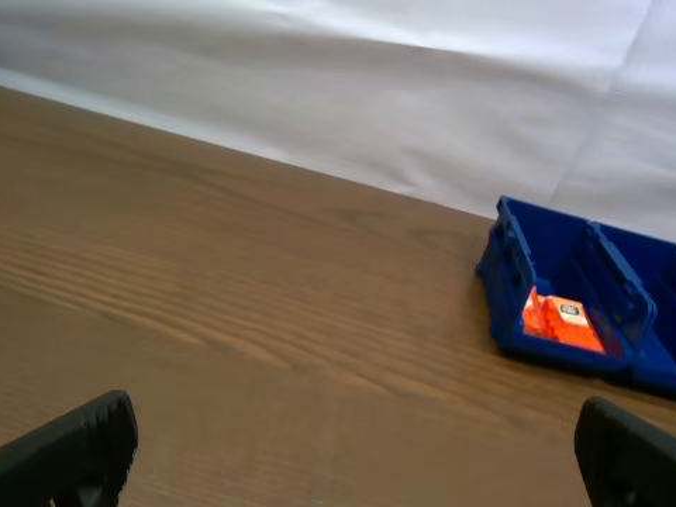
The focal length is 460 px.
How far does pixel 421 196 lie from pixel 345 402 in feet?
1.174

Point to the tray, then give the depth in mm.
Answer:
(638, 313), 350 mm

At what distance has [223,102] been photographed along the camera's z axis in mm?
578

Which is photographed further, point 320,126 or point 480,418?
point 320,126

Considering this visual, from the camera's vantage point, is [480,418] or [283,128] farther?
[283,128]

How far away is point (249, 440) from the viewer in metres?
0.269

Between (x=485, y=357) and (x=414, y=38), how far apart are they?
349mm

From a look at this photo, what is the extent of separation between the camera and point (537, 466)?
0.295m

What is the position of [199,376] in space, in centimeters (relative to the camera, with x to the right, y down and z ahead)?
(-9.1, 8.1, 30.0)

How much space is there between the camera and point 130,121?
0.614 metres

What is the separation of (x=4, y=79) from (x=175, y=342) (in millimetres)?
530

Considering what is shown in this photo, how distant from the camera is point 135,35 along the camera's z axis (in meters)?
0.552

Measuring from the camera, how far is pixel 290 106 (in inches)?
22.29

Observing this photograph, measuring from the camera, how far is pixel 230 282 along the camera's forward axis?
1.269ft

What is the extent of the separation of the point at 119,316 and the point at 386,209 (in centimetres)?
33.9

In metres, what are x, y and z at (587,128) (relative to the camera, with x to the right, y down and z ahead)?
(0.290, -0.144, 0.520)

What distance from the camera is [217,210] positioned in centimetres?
47.8

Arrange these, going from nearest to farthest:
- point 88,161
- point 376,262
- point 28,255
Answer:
point 28,255
point 376,262
point 88,161
